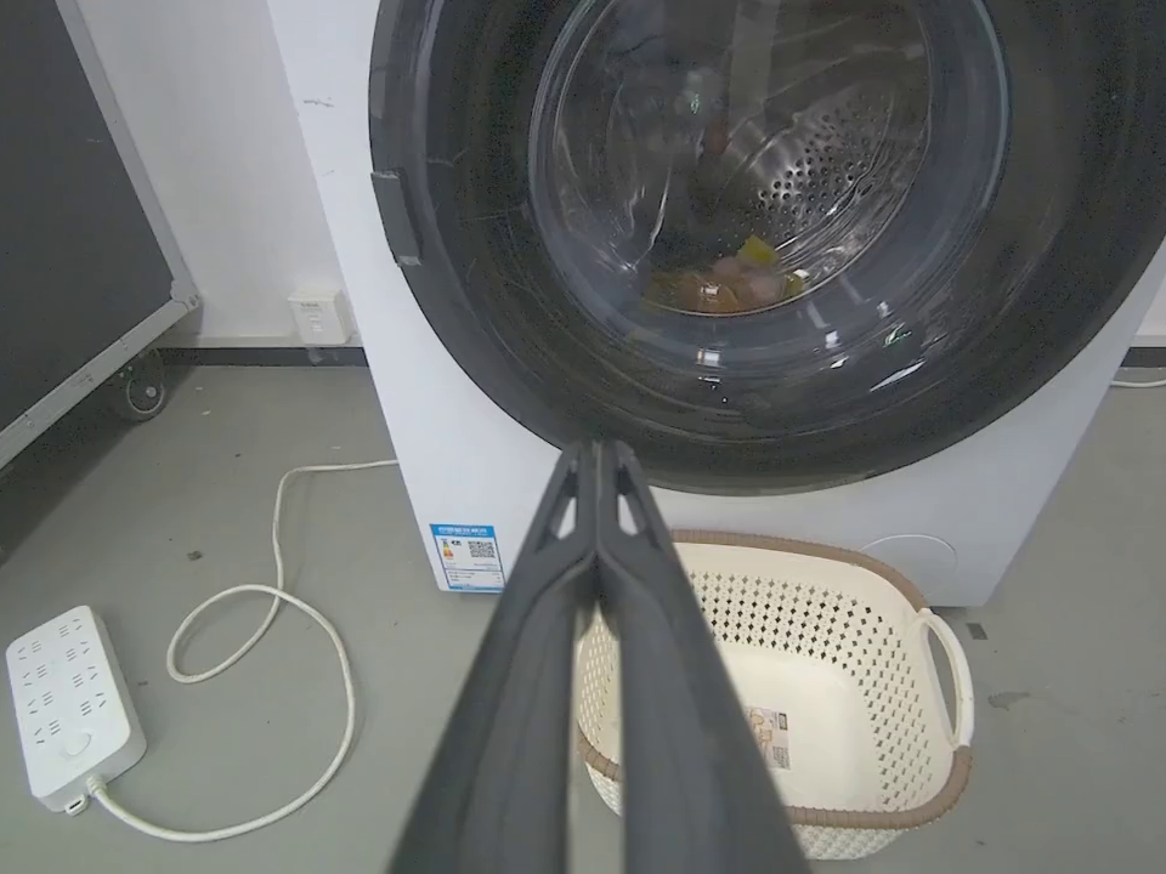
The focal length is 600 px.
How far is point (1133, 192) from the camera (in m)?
0.340
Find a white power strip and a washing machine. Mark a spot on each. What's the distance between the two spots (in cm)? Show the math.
White power strip: pixel (81, 738), depth ≈ 56.9 cm
Washing machine: pixel (757, 234), depth ≈ 45.7 cm
Gap across the image ≈ 79.1 cm
Depth gap = 56.9 − 45.7 = 11.2 cm
Total distance = √(gap across the image² + depth gap²) = √(79.1² + 11.2²) = 79.9 cm
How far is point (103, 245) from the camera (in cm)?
91.1
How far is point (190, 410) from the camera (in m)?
1.090
